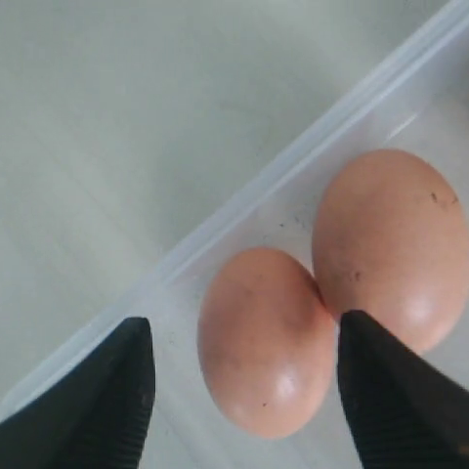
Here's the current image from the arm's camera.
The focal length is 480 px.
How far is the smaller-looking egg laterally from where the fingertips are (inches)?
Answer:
0.2 inches to the right
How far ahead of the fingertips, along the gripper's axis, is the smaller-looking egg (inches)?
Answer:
0.4 inches
